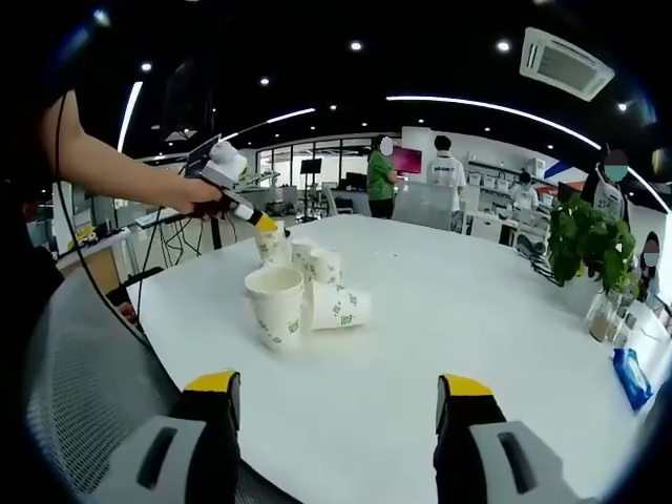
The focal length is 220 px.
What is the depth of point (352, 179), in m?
4.15
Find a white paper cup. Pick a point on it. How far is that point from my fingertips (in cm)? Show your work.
Where the fingertips would meet: pixel (354, 359), depth ≈ 12.8 cm
White paper cup: pixel (326, 270), depth ≈ 36.4 cm
Forward = object depth - fingertip depth = 36.4 - 12.8 = 23.6 cm
Right of the fingertips ≈ -2.8 cm
Down from the fingertips ≈ -5.3 cm
Straight-line distance = sqrt(forward^2 + right^2 + down^2) = sqrt(23.6^2 + (-2.8)^2 + (-5.3)^2) = 24.3 cm
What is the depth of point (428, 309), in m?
0.37
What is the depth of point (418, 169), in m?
2.65
